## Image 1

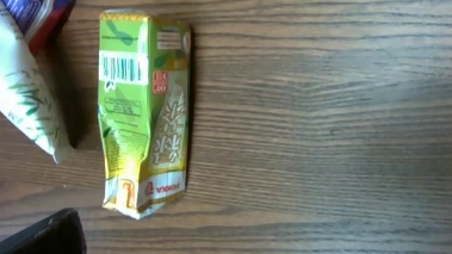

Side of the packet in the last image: left.
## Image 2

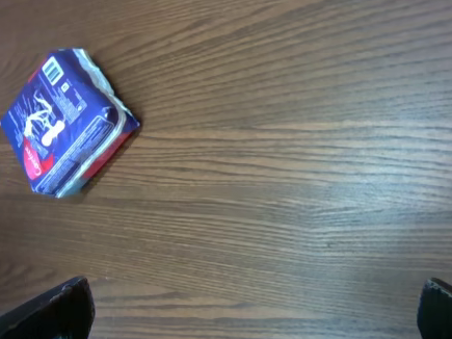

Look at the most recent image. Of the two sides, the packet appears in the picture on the left.
